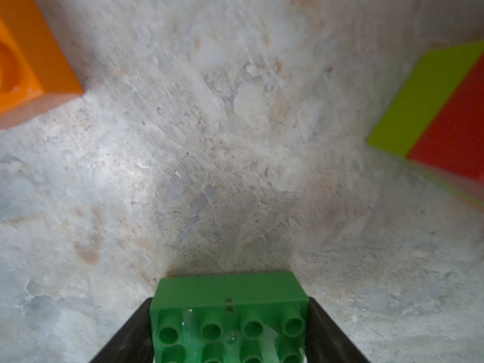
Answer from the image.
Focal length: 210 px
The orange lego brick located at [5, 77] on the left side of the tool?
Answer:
yes
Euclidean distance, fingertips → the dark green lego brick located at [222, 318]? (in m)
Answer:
0.014m.
